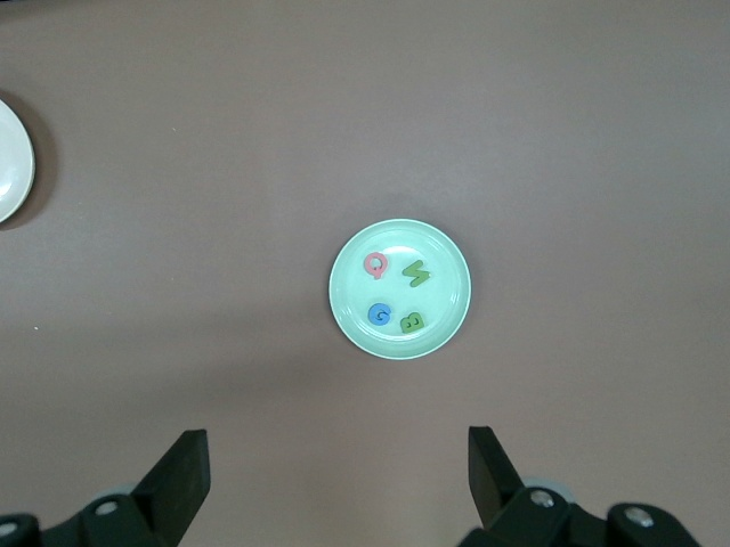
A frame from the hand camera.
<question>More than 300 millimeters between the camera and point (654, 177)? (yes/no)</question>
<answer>yes</answer>
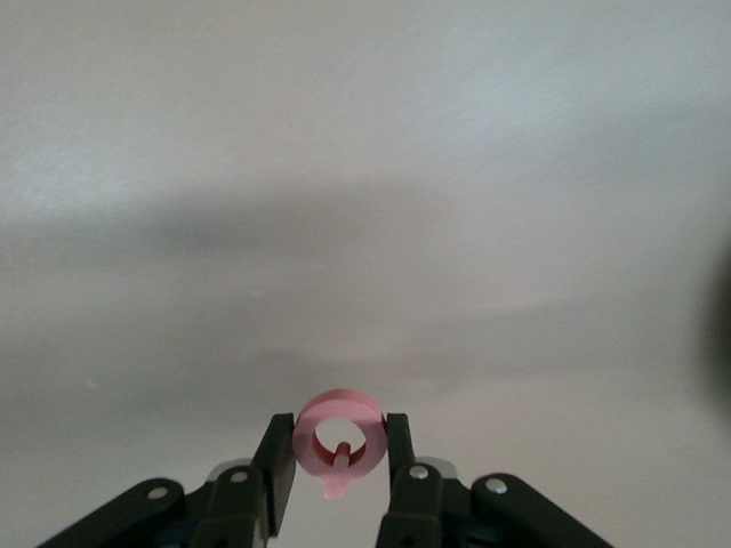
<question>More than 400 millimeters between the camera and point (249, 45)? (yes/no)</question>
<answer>no</answer>
